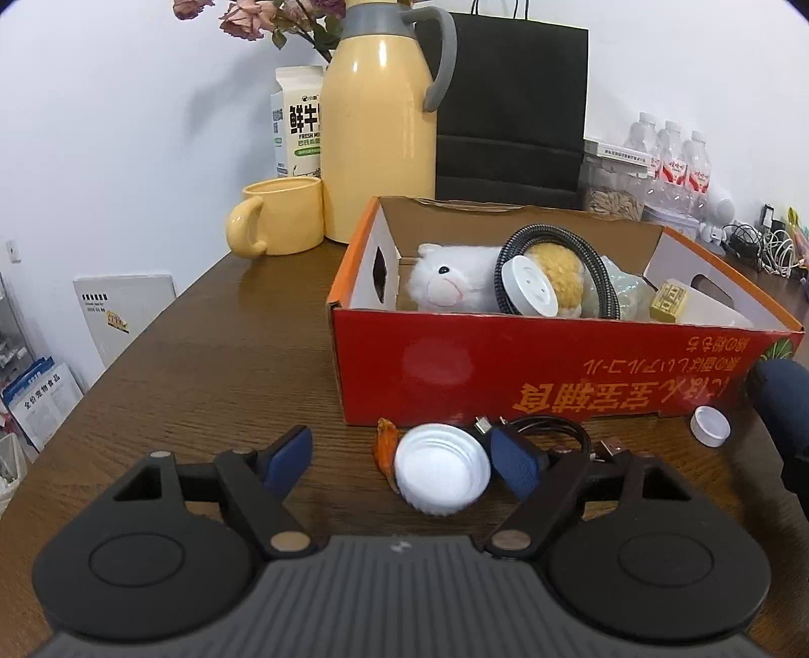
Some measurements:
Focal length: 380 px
Prompt: How wide must the gripper open to fit around the white ribbed lid (cm)?
Response: 4.0 centimetres

Prompt: Depth of the yellow mug from the viewer (cm)?
Response: 38.4 centimetres

Prompt: The small white cap at (711, 426) is how far from the milk carton at (299, 127) (cm)?
Response: 52.8 centimetres

Prompt: Roughly how far is the yellow mug at (281, 218) from the red cardboard box at (556, 375) in the actual scene (cm)?
Response: 33.3 centimetres

Prompt: Checking: how far is the white ribbed lid from my camera right now (cm)?
Response: 14.1 centimetres

